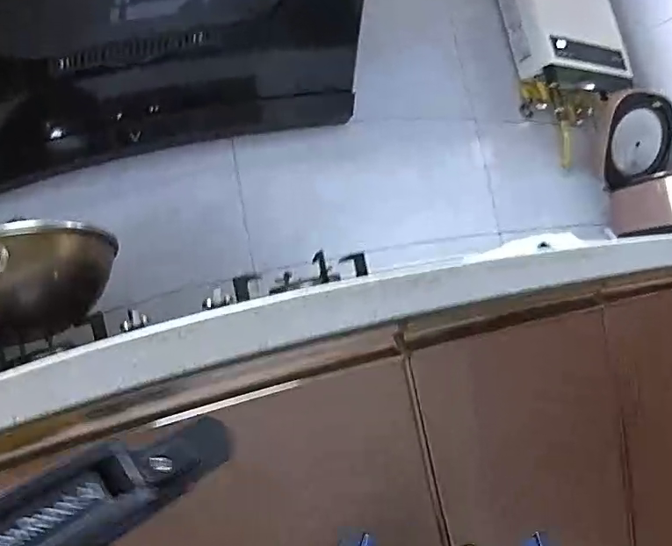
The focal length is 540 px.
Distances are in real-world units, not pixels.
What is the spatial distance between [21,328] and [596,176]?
1412mm

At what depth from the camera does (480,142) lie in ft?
4.261

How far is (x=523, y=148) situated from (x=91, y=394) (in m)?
1.209

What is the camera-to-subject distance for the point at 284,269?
110.6cm

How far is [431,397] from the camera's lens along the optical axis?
1.784 feet

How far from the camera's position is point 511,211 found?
1.296 m

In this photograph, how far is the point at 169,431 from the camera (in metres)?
0.458

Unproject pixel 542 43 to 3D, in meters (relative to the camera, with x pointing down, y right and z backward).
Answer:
(-0.624, 0.487, -1.252)

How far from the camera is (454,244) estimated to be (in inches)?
48.53

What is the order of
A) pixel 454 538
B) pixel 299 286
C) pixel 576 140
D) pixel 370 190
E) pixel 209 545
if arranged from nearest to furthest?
pixel 209 545
pixel 454 538
pixel 299 286
pixel 370 190
pixel 576 140

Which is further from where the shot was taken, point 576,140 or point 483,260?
point 576,140

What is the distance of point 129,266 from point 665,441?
99.1 centimetres

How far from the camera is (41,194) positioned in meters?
0.979

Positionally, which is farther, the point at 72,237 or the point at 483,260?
the point at 72,237

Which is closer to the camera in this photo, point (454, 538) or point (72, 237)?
point (454, 538)

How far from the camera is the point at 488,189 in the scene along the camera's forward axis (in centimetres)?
128.5

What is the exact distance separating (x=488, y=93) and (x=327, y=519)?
1171 mm

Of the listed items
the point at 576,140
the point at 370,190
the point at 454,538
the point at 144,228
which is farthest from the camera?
the point at 576,140

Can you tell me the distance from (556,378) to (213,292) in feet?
2.260

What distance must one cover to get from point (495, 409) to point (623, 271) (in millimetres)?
273

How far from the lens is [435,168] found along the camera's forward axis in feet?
4.089

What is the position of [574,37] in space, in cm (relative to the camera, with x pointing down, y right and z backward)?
(-67.4, 58.6, -127.3)

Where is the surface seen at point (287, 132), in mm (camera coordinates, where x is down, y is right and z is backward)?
(-307, -112, -1149)
